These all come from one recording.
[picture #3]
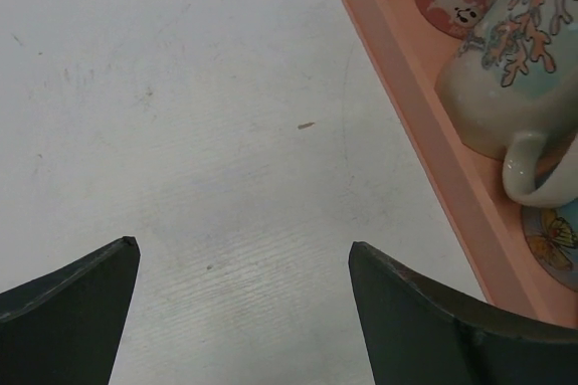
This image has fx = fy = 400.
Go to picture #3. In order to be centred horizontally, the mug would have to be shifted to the left.
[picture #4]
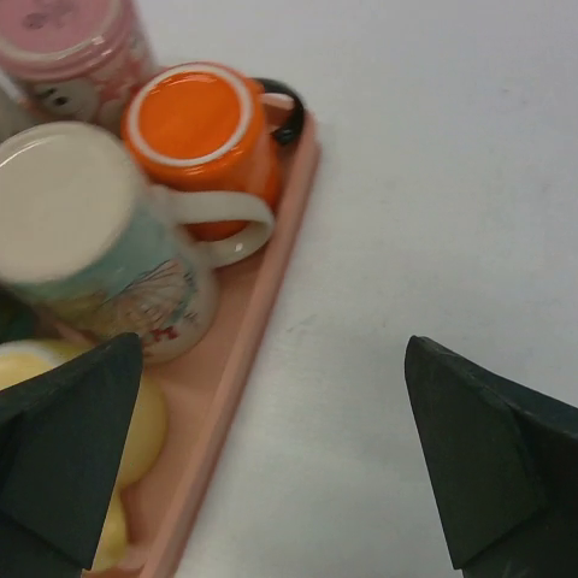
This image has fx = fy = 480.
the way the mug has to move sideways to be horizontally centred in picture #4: right.
